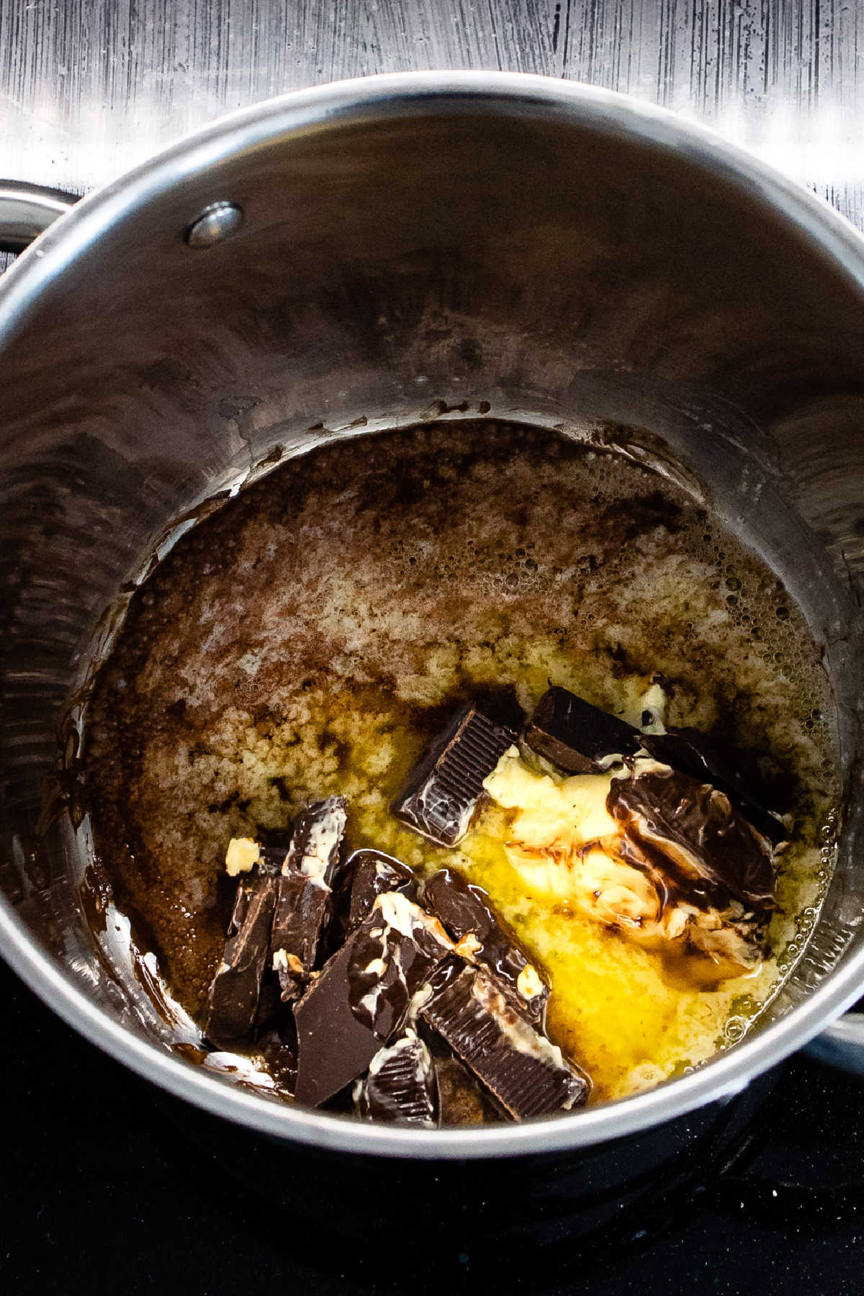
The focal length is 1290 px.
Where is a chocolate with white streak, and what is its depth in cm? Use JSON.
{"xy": [364, 996], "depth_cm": 26.4}
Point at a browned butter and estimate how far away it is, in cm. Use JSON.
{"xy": [428, 634], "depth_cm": 30.5}
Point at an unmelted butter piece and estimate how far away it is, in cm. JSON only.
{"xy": [551, 805], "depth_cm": 28.9}
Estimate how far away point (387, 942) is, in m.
0.269
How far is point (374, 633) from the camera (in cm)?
30.6
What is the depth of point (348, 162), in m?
0.244
